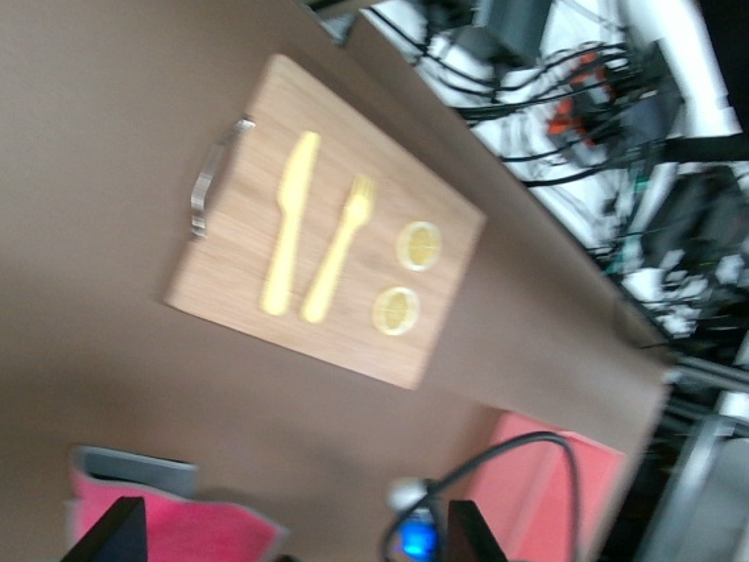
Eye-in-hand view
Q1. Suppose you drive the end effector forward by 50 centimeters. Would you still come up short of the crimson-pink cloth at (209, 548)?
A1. Nope.

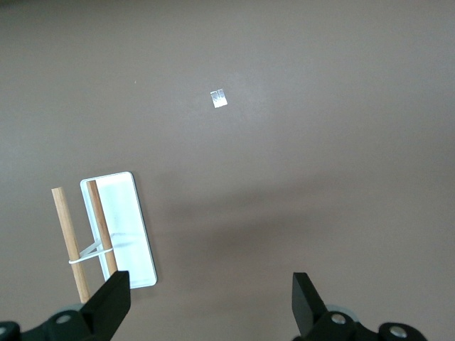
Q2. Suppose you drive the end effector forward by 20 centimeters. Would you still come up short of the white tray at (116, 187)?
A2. Yep.

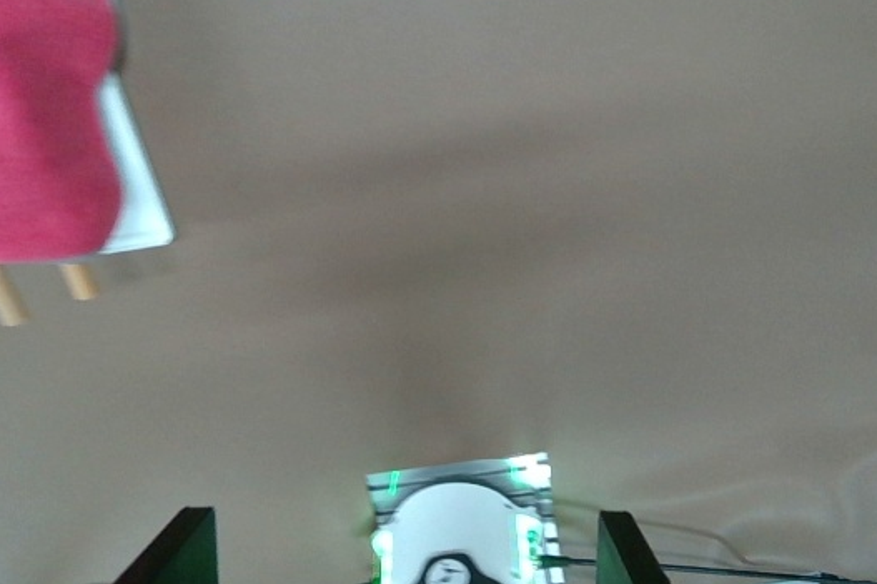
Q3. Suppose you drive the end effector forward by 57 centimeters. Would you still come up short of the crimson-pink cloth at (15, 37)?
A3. Nope.

